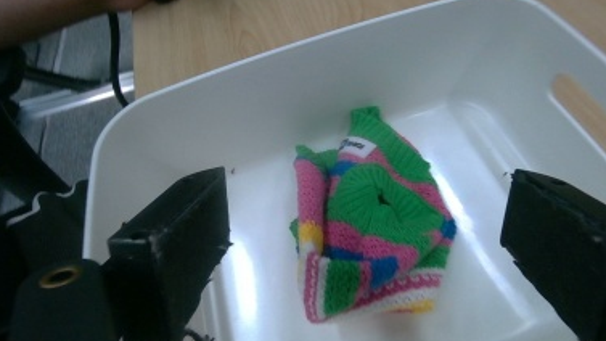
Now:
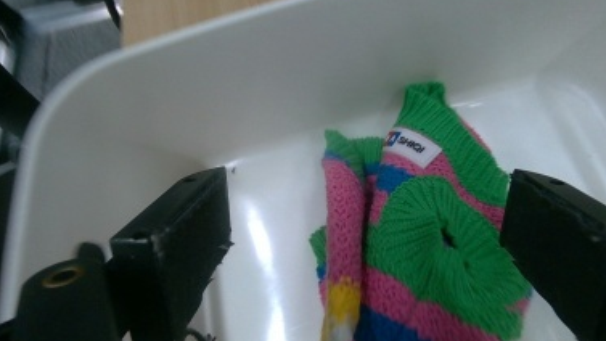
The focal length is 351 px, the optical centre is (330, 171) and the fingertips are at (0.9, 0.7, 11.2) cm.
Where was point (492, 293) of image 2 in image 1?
[413, 228]
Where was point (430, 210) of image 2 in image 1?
[368, 180]
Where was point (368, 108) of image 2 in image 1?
[327, 129]
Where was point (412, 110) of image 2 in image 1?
[356, 125]
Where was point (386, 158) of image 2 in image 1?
[339, 157]
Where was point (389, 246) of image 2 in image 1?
[341, 205]
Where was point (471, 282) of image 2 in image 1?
[399, 224]
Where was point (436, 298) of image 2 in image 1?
[374, 232]
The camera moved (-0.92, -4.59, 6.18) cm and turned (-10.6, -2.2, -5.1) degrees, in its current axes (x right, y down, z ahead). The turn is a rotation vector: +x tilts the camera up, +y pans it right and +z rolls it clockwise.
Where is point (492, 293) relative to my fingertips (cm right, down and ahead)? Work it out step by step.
Same point in image 1: (413, 228)
Lens distortion: small
Without the rotation = (413, 228) rotated by (10.6, 2.2, 5.1) degrees = (424, 171)
Disparity in y = 171 - 293 = -122 px
Pixels from centre = 171 - 171 = 0 px
Depth = (focal length * move down - pixels from centre * move ahead) / disparity = (351 * (-4.59) - 0 * 6.18) / (-122) = (-1611.09 - 0) / (-122) = -1611.09 / (-122) = 13.2 cm
Right of the camera = (x - centre x) * depth / focal length = (492 - 330) * 13.2 / 351 = 6.1 cm
Down from the camera = (y - centre y) * depth / focal length = (293 - 171) * 13.2 / 351 = 4.6 cm
From the fingertips = (right, down, depth) - fingertips = (6.1, 4.6, 13.2) - (0.9, 0.7, 11.2) = (5.2, 3.9, 2.0) cm
Between the fingers? no
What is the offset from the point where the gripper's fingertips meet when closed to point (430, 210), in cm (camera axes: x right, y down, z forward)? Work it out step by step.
Same point in image 1: (368, 180)
Lens distortion: small
Without the rotation = (368, 180) rotated by (10.6, 2.2, 5.1) degrees = (384, 119)
Disparity in y = 119 - 210 = -91 px
Pixels from centre = 119 - 171 = -52 px
Depth = (focal length * move down - pixels from centre * move ahead) / disparity = (351 * (-4.59) - (-52) * 6.18) / (-91) = (-1611.09 - (-321.36)) / (-91) = -1289.73 / (-91) = 14.2 cm
Right of the camera = (x - centre x) * depth / focal length = (430 - 330) * 14.2 / 351 = 4.0 cm
Down from the camera = (y - centre y) * depth / focal length = (210 - 171) * 14.2 / 351 = 1.6 cm
From the fingertips = (right, down, depth) - fingertips = (4.0, 1.6, 14.2) - (0.9, 0.7, 11.2) = (3.1, 0.9, 3.0) cm
Between the fingers? no
